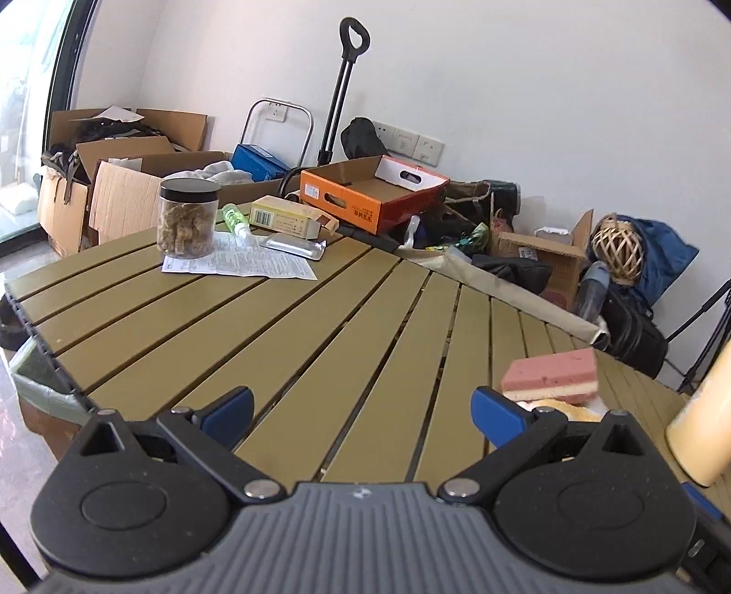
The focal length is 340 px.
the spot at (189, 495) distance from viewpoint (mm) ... 52
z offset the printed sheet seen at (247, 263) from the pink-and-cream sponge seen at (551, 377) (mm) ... 151
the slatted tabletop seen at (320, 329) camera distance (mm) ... 358
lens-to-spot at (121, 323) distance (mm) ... 265
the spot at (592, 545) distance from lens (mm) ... 36
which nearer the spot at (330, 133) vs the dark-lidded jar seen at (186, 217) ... dark-lidded jar seen at (186, 217)
